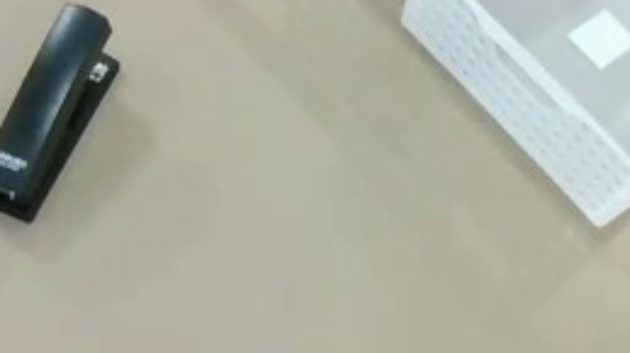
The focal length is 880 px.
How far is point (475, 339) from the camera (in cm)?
48.5
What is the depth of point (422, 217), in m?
0.52
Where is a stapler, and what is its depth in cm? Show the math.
Position in the image: (49, 110)
Opposite edges: (0, 210), (101, 15)
Apparent span = √((101 - 0)² + (210 - 15)²) = 220 px
Physical span ≈ 12.1 cm
Depth = focal length × physical span / apparent span = 880 × 12.1 / 220 = 48.4 cm
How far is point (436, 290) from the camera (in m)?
0.50
